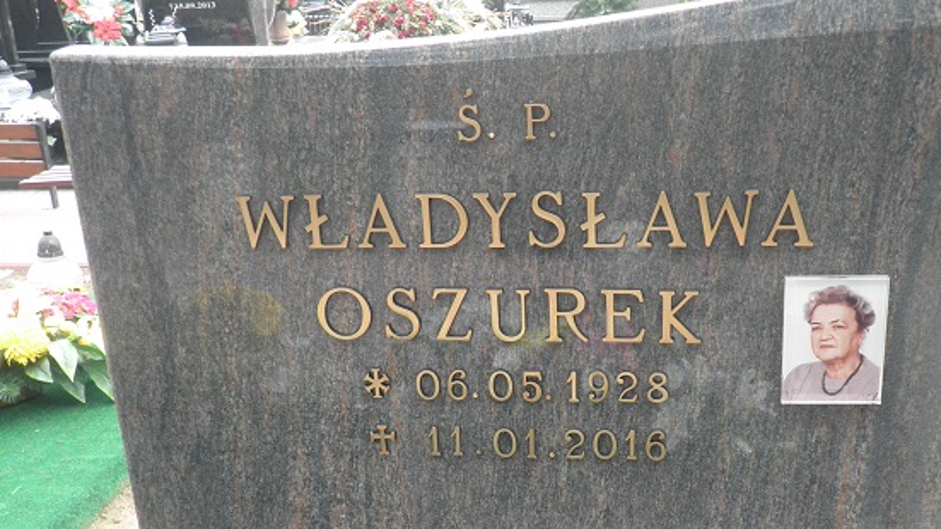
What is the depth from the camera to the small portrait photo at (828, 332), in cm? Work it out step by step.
Edges: (835, 277), (835, 404)
True size parallel to the image plane ≈ 11.5 cm
Size in the image = 404 − 277 = 127 px
Focal length ≈ 1230 px
Depth = focal length × true size ÷ size in the image = 1230 × 11.5 ÷ 127 = 111.4 cm
